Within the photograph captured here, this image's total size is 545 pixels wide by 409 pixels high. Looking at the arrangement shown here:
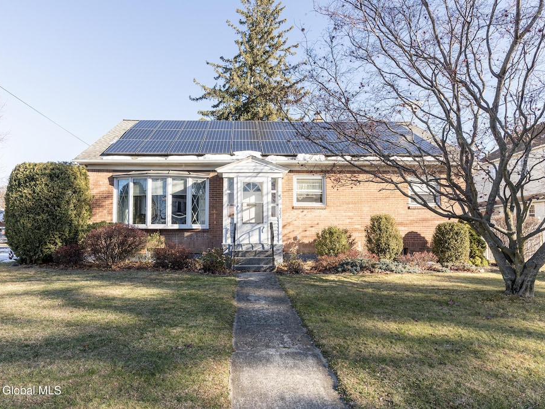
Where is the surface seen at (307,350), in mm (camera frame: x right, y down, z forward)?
(412, 1728, 4147)

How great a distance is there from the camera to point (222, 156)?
504 inches

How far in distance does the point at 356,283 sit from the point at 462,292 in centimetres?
222

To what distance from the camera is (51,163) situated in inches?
429

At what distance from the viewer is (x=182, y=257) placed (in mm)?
10390

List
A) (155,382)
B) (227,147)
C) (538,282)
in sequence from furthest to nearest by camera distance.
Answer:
(227,147), (538,282), (155,382)

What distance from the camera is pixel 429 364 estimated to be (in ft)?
12.0

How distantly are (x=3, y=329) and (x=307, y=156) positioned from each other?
33.9 ft

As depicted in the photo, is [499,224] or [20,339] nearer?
[20,339]

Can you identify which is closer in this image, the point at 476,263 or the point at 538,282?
the point at 538,282

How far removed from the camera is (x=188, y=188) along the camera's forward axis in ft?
41.9

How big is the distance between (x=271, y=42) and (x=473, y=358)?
2890 cm

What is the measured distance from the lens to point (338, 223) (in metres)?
13.1

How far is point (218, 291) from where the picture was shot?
7.15 meters

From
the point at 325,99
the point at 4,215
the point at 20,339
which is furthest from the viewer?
the point at 4,215

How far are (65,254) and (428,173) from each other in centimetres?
1023

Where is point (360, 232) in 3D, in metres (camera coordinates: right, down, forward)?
(3.32, 1.06, 13.18)

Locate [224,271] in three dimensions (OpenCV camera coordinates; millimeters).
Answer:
(-1368, 1887, 9812)

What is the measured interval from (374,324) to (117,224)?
869cm

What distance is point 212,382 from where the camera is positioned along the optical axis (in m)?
3.17

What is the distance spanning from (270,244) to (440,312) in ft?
22.4

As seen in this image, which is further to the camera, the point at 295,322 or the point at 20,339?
the point at 295,322

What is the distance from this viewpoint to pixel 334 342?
425 centimetres
